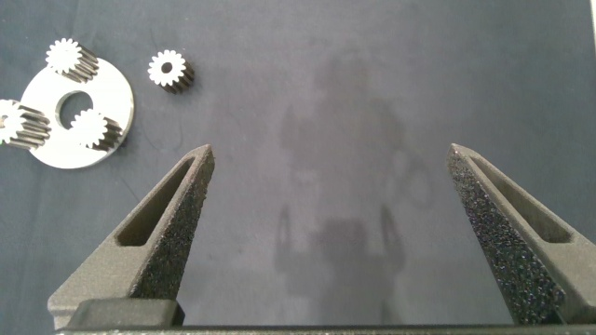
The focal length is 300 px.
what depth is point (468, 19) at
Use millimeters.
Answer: 339 mm
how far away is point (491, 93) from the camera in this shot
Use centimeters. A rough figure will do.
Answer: 32 cm
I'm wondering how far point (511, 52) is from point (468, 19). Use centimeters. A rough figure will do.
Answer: 6 cm
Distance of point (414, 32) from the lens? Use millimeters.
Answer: 342 mm
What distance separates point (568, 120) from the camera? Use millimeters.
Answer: 313 mm
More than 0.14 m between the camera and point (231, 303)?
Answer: yes
